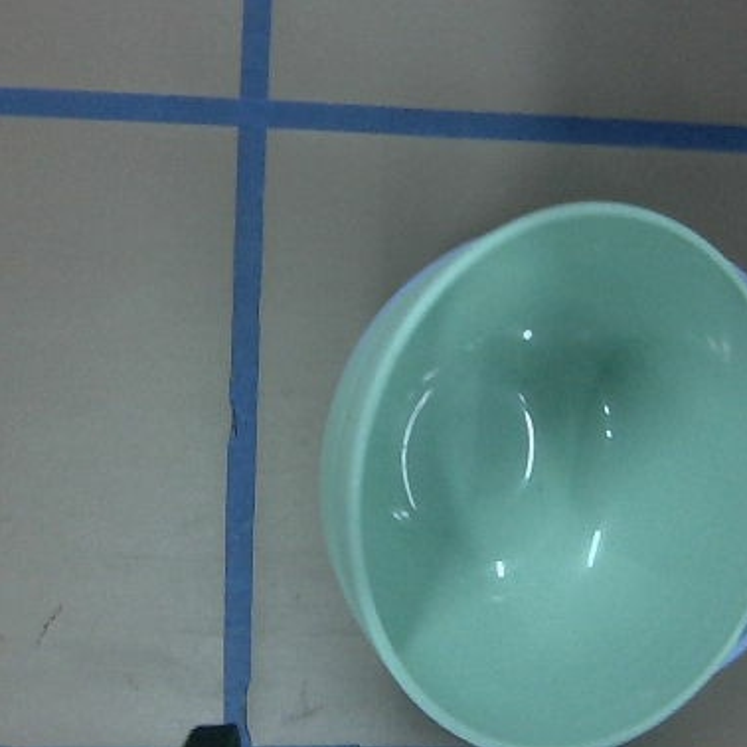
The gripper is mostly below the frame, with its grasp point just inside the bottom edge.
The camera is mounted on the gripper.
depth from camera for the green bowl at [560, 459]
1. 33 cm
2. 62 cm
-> 1
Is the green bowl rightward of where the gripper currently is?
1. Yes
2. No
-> 1
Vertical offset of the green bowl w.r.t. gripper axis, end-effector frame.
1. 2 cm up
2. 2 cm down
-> 1
